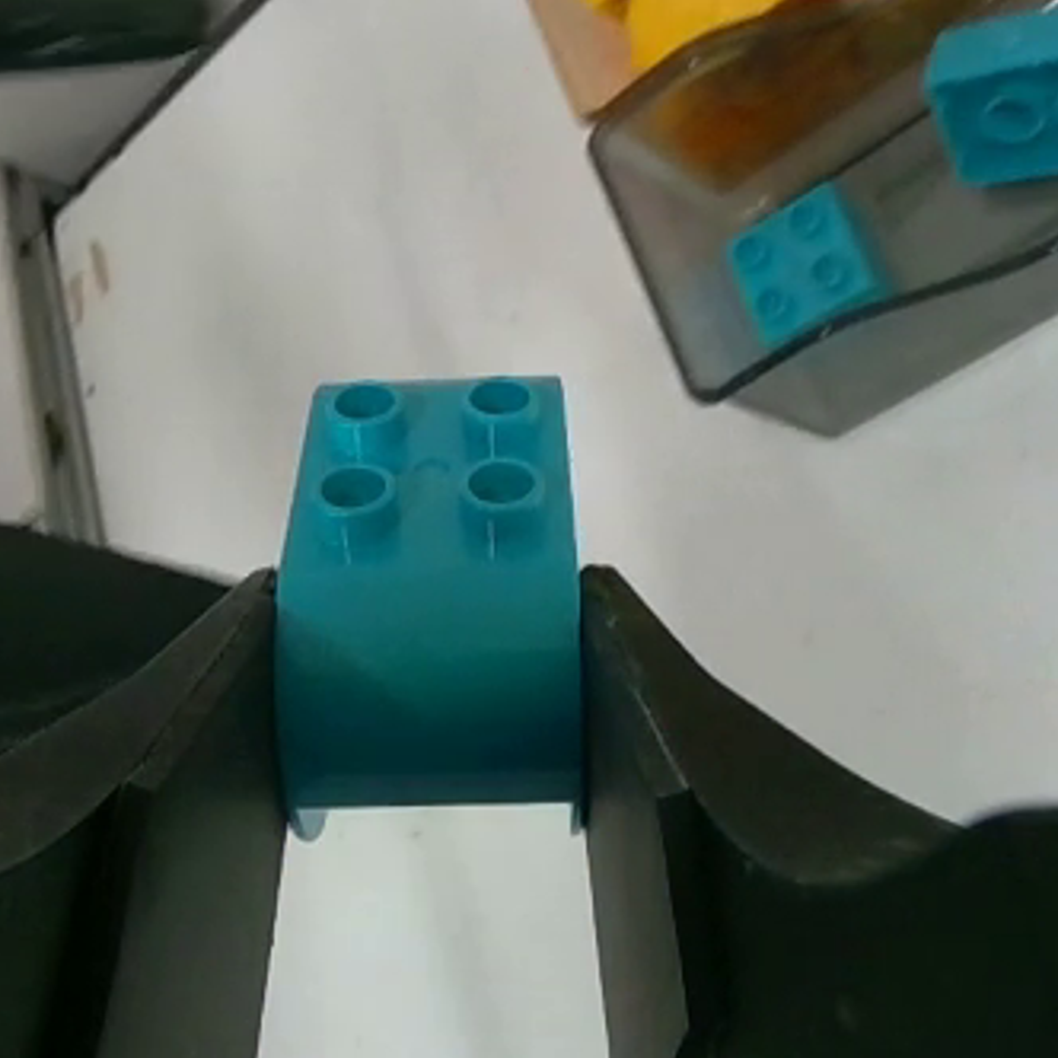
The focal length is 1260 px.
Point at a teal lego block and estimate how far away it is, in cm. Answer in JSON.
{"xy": [807, 266], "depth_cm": 30.7}
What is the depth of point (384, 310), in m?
0.432
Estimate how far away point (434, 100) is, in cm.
43.8
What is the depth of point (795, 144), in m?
0.338
